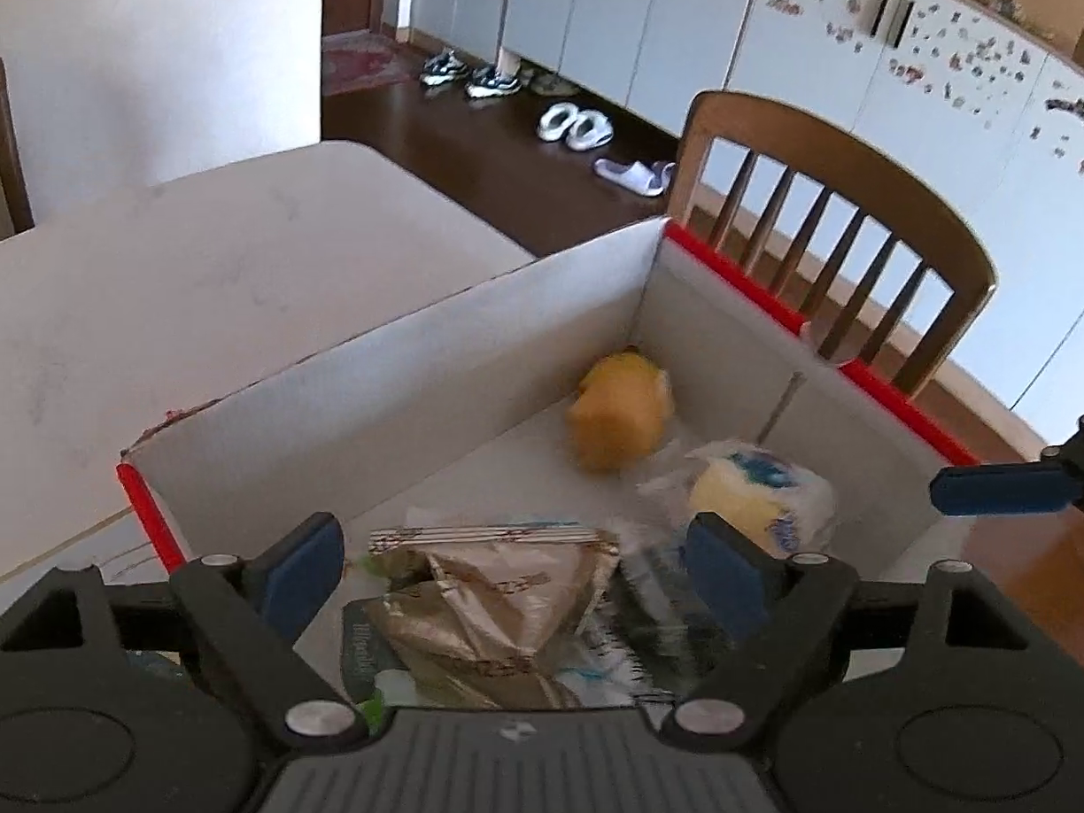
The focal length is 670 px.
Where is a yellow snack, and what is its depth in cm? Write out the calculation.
Location: (618, 419)
Edge pixels: (608, 357), (632, 462)
Span in pixels = √((632 − 608)² + (462 − 357)²) = 108 px
Real span ≈ 5.4 cm
Depth = focal length × real span ÷ span in pixels = 670 × 5.4 ÷ 108 = 33.5 cm
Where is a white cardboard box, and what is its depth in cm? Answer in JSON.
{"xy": [441, 407], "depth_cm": 30.1}
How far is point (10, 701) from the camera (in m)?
0.050
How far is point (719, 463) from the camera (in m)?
0.294
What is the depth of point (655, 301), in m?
0.364
